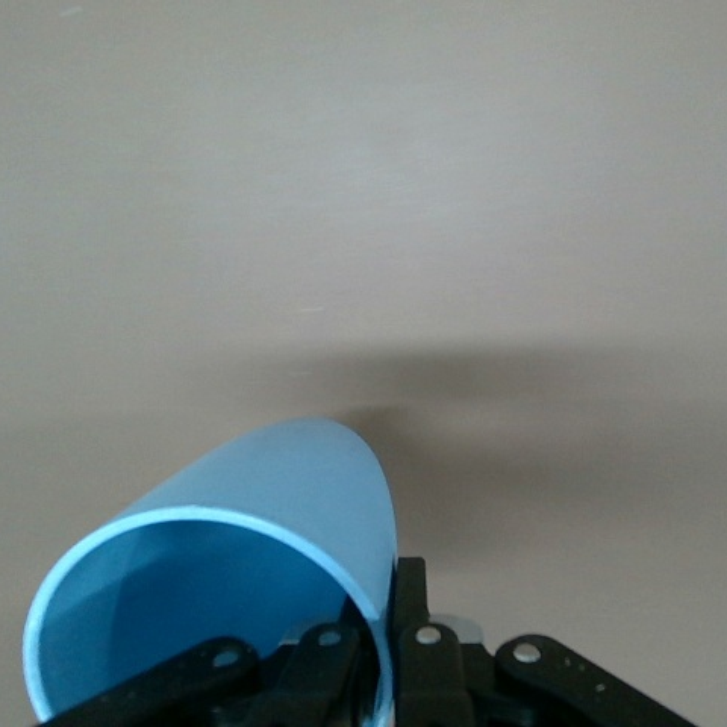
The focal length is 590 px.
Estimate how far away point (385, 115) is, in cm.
27.2
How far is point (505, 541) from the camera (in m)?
0.317
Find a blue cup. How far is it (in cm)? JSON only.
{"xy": [252, 546], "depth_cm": 19.8}
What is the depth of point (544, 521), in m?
0.315
